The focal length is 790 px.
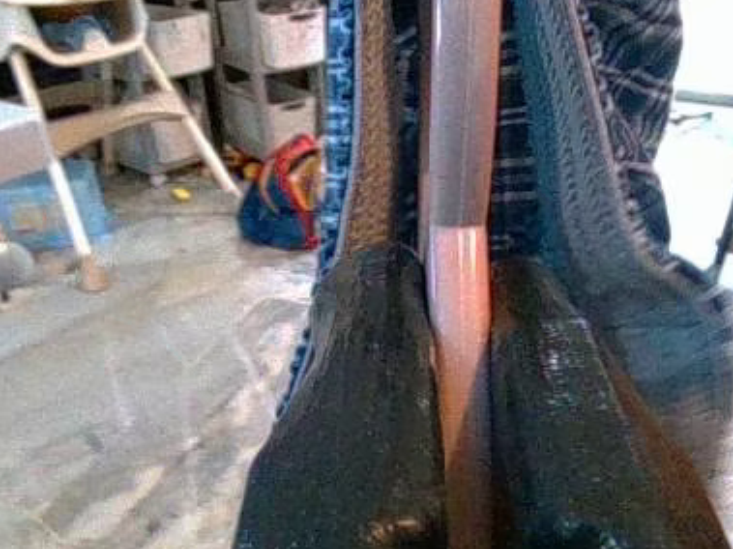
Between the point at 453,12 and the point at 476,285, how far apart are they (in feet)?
0.093

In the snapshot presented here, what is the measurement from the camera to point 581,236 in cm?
10.7

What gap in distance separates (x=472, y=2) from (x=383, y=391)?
4.2 centimetres

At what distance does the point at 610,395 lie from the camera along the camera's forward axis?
6.6 centimetres

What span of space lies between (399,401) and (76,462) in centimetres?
138.3

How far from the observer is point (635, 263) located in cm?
10.7

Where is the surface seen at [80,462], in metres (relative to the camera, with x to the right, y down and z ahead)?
(-0.477, 0.314, 1.323)

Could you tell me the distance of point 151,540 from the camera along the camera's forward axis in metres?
1.167

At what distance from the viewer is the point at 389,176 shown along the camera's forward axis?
0.332 feet

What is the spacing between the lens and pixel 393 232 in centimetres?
10.1

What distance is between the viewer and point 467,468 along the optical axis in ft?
0.234

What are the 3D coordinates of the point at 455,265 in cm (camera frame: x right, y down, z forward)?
(0.9, -0.1, 8.2)

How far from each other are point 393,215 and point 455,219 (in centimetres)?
1.8

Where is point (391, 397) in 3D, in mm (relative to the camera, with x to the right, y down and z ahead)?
(2, 10, 66)

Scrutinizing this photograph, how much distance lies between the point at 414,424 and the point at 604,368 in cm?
1.8

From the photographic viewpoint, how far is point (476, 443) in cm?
7.2

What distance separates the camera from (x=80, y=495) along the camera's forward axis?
125.4cm
